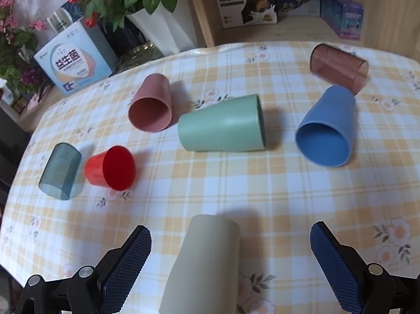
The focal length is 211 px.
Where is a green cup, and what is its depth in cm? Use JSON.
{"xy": [222, 124], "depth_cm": 24.0}
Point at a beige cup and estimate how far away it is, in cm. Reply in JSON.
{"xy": [203, 272], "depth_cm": 16.1}
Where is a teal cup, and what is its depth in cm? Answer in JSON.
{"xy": [61, 171], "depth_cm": 28.2}
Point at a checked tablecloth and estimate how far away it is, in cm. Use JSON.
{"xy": [266, 191], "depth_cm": 25.2}
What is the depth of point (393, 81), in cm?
30.8
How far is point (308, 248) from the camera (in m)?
0.21
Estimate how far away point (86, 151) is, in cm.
35.8
